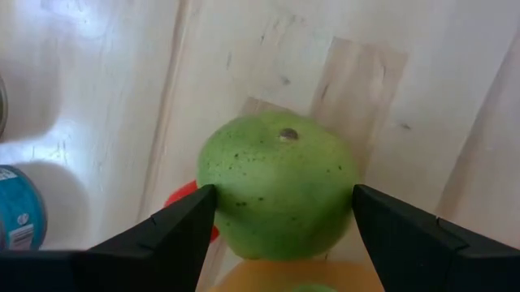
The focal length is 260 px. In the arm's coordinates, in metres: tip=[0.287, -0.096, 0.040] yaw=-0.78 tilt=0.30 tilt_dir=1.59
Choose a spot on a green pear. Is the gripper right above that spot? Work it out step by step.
Green pear: pixel (277, 195)
Where the gripper would land: (286, 194)
Gap right in the picture ≈ -0.001 m
Gap up in the picture ≈ 0.004 m
Picture right, in the arm's axes = (cos(yaw), sin(yaw)) = (cos(-0.78), sin(-0.78)) = (0.711, -0.703)
Picture up, in the arm's axes = (-sin(yaw), cos(yaw)) = (0.703, 0.711)
Move = gap right × picture right + gap up × picture up = -0.001 × (0.711, -0.703) + 0.004 × (0.703, 0.711) = (0.002, 0.004) m
New position = tip + move = (0.287, -0.096) + (0.002, 0.004) = (0.289, -0.092) m
Distance to move = √(0.002² + 0.004²) = 0.004 m
Lined up (within 0.02 m)? 0.004 < 0.02, so yes
